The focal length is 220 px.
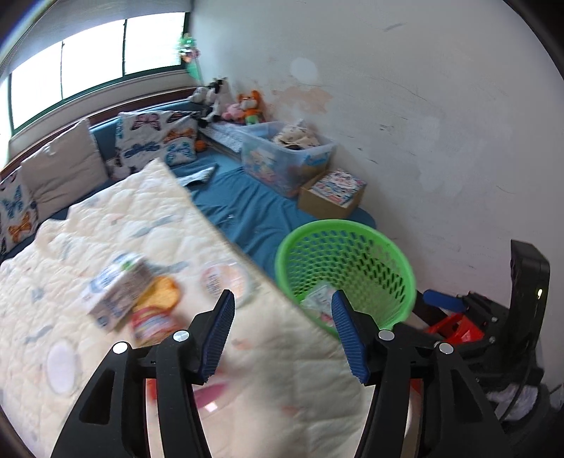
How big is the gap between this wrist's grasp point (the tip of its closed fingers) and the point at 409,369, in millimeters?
88

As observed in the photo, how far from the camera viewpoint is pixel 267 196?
38.60 inches

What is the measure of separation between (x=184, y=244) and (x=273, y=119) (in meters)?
1.135

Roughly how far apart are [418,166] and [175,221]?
0.870 m

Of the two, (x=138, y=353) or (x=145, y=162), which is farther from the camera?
(x=145, y=162)

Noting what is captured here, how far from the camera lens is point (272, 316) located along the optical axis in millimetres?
257

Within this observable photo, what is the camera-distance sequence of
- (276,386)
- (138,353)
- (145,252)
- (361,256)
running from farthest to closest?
(361,256) > (145,252) > (276,386) > (138,353)

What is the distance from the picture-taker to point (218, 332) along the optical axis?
3.58 inches

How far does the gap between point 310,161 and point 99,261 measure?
0.837m

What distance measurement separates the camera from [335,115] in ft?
2.911

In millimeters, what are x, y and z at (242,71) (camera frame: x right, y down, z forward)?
(-265, -1153, 1140)

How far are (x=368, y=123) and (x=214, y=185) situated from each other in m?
0.780

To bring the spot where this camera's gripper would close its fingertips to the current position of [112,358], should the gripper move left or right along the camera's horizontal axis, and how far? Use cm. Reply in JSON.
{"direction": "left", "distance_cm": 6.5}

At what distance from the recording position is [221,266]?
0.264 m

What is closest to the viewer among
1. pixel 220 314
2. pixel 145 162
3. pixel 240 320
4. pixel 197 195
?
pixel 220 314

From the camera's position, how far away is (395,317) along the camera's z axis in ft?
1.036

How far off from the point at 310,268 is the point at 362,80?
2.698 feet

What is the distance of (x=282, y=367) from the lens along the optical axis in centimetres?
21.1

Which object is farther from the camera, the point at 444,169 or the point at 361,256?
the point at 444,169

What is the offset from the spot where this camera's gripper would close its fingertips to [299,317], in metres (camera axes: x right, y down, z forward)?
(0.023, 0.062, 0.130)

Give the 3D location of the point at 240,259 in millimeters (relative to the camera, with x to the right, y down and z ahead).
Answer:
(-60, 30, 319)

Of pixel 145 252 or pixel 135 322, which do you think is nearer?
pixel 135 322

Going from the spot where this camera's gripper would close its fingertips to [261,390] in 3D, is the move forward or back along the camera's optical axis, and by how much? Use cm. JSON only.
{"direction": "forward", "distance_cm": 5.9}

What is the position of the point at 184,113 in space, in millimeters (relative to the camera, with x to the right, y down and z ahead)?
(-682, -890, 1230)

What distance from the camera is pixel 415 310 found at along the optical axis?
98.5cm

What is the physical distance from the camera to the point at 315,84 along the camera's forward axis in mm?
870

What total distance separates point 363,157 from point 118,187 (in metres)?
0.943
